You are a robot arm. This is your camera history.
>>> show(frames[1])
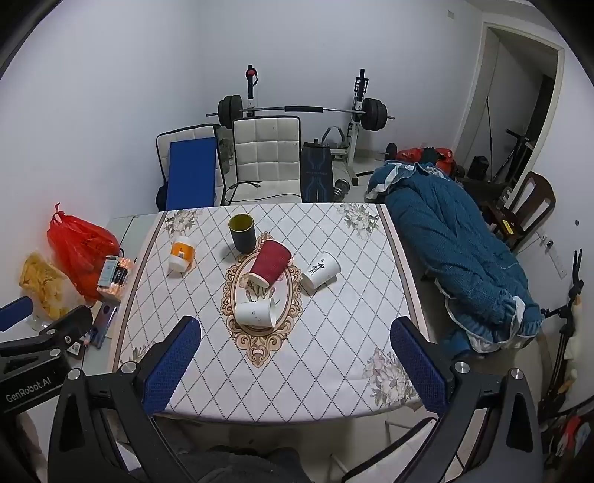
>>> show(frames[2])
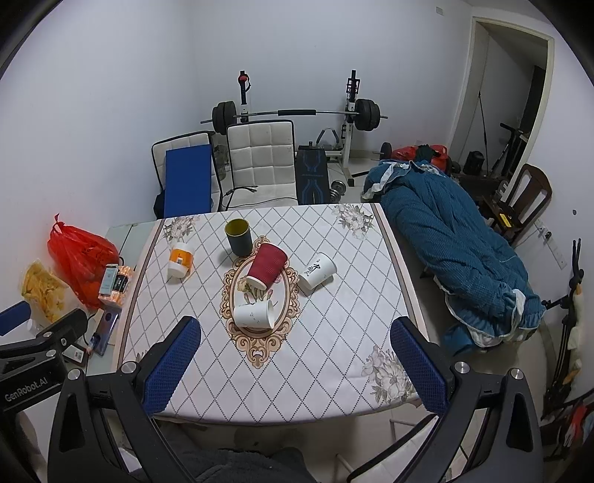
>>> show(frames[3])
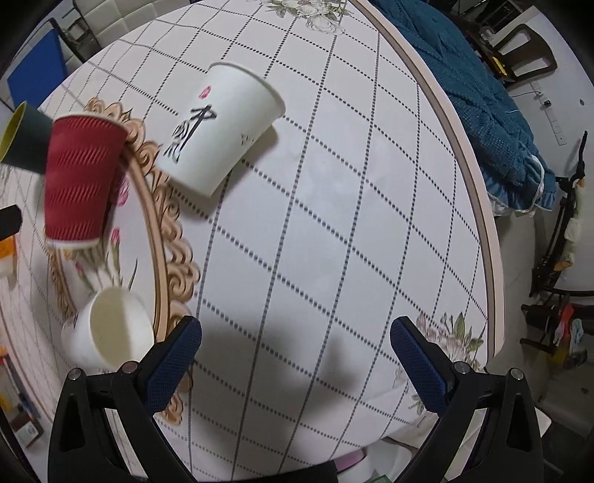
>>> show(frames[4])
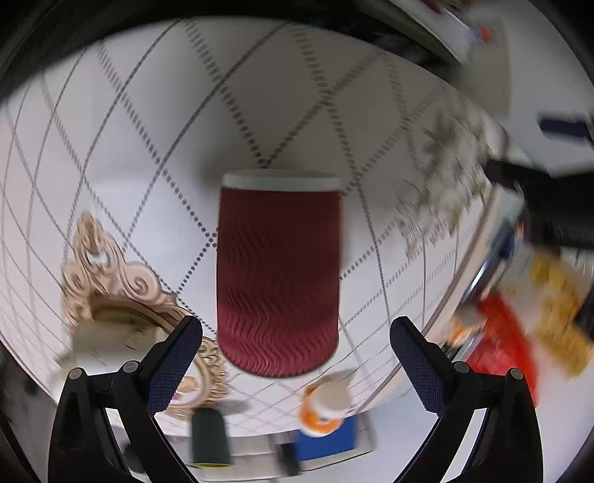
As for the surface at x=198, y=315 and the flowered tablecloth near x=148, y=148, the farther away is the surface at x=198, y=315.
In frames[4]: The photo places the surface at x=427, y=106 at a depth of 14.6 cm.
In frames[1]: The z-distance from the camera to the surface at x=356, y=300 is 60.0 cm.
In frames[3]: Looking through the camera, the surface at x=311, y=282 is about 19.2 cm away.
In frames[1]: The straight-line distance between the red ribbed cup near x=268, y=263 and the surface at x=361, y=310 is 27.4 cm.
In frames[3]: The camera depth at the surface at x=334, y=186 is 19.2 cm.
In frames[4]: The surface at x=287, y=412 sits 40.4 cm from the camera.
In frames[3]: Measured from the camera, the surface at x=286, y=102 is 18.5 cm away.
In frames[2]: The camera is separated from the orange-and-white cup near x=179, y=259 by 61.8 cm.
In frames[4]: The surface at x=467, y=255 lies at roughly 26.3 cm from the camera.
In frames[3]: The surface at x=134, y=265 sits 17.4 cm from the camera.
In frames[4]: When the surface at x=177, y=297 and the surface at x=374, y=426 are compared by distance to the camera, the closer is the surface at x=177, y=297.
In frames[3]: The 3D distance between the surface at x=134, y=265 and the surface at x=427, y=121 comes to 34.7 cm.
